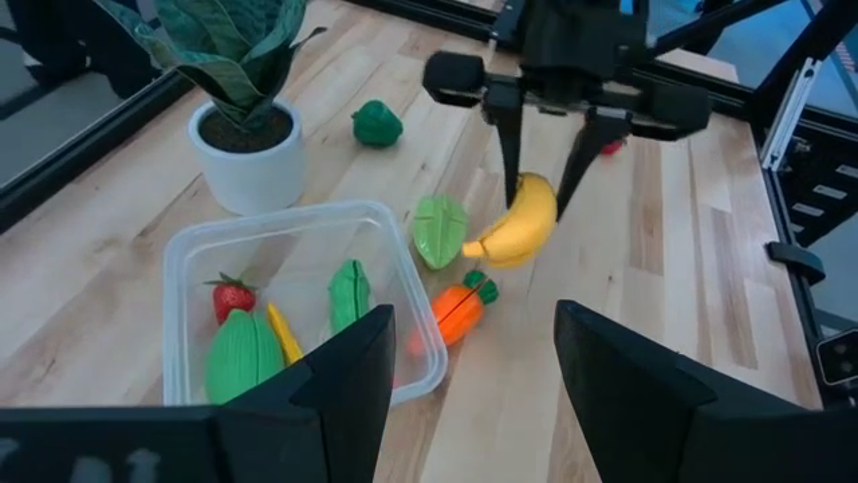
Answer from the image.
With respect to the gripper, is the tupperware at (280, 220) located on the left or on the right? left
Give the along-axis distance from the fingertip plane to the orange carrot at (456, 309). [mm] A rough figure will do. 213 mm
tool tip to the yellow banana at (516, 224), distance please
[mm] A rough figure will do. 178 mm
What's the along-axis gap between the gripper tips and the tupperware at (280, 220) in mm? A rough figure will do. 229 mm
